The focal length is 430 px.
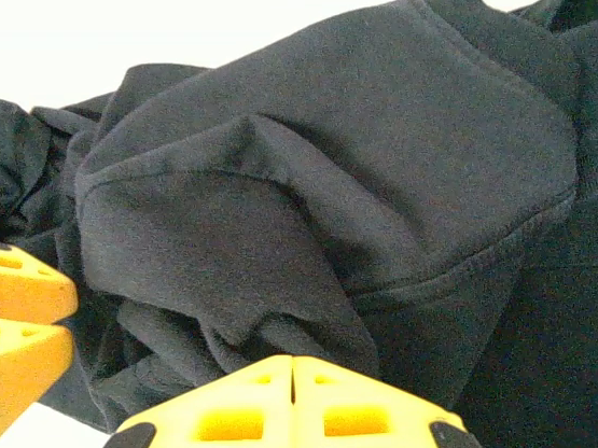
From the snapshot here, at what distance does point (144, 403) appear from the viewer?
15.7cm

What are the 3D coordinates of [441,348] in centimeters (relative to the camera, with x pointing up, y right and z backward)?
(-4.0, 4.5, -13.7)

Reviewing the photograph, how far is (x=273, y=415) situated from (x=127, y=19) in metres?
0.359

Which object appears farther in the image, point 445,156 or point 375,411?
point 445,156

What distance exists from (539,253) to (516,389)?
0.046 m

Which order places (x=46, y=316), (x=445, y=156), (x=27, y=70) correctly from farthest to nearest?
(x=27, y=70) > (x=46, y=316) > (x=445, y=156)

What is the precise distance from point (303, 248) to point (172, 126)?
0.079m

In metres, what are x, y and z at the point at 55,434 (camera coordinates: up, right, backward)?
(-0.124, -0.144, -0.246)

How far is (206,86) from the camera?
0.579 feet

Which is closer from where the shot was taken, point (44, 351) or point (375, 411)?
point (375, 411)

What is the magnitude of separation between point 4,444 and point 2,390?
18.9cm

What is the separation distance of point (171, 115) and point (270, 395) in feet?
0.448

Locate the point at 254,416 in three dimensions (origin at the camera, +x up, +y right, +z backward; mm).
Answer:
(-32, -7, -70)

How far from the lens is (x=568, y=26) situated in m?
0.153

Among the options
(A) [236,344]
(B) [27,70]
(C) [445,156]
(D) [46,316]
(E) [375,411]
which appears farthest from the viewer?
(B) [27,70]

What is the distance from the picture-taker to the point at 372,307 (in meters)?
0.141

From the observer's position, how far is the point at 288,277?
137 millimetres

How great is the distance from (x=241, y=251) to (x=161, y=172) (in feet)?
0.163

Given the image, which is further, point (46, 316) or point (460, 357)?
point (46, 316)

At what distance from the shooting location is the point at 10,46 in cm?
43.5

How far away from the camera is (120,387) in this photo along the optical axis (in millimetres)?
160

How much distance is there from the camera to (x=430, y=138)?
0.493 ft

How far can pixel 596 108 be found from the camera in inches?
5.61
